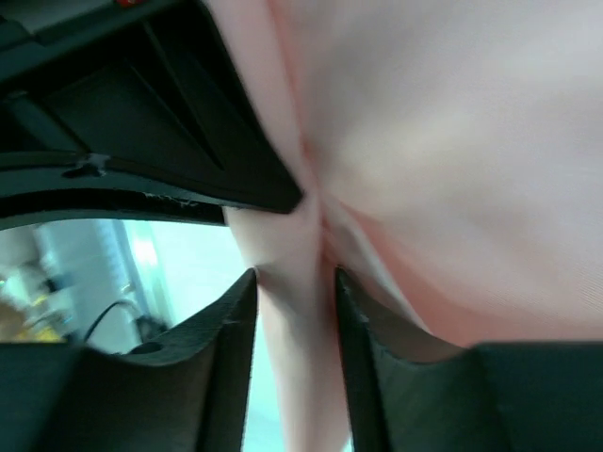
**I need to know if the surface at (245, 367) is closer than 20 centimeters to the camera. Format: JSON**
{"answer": true}

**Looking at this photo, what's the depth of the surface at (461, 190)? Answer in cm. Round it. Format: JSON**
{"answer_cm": 11}

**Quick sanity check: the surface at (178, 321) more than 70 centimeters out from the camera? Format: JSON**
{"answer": false}

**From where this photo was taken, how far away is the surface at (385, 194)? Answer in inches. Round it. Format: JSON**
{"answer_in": 5}

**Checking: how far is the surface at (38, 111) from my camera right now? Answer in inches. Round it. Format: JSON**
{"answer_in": 3}

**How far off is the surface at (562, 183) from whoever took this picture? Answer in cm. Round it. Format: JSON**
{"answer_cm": 9}

